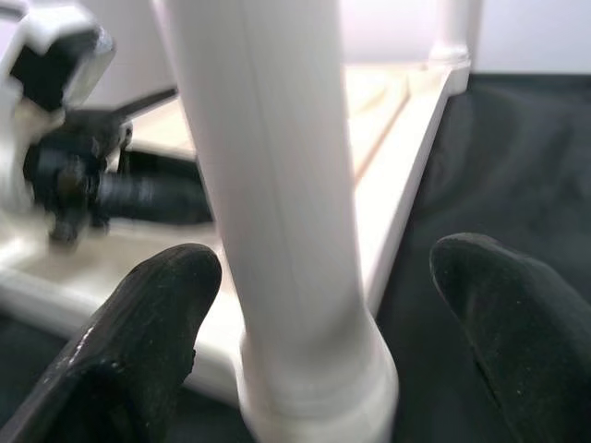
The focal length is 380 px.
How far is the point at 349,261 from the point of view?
88 mm

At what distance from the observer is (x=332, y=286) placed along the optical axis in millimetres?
88

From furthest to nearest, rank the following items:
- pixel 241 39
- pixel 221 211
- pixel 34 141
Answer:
pixel 34 141 → pixel 221 211 → pixel 241 39

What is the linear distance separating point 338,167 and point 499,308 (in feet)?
0.140

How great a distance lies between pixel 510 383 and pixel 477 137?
344 millimetres

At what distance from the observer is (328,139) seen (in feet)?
0.235

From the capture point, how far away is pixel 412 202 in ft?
0.913

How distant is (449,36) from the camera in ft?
1.669

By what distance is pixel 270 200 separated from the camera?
0.076 metres

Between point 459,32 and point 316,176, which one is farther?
point 459,32

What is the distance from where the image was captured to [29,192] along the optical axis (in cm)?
17.9

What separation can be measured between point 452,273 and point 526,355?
27 mm

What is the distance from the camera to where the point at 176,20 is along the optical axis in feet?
0.213

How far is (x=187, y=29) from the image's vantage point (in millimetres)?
64

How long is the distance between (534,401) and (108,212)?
18.2 centimetres

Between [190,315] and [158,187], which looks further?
[158,187]

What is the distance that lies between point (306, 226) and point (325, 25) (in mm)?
38

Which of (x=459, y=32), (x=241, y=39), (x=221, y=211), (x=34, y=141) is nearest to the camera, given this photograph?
(x=241, y=39)

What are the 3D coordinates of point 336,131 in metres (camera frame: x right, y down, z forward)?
(0.008, -0.016, 0.072)

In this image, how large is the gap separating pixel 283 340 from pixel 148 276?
39mm

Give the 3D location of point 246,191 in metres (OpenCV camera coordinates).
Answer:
(-0.010, -0.005, 0.076)

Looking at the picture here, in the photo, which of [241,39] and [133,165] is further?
[133,165]

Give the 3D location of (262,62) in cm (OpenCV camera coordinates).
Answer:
(-0.6, -2.6, 6.3)
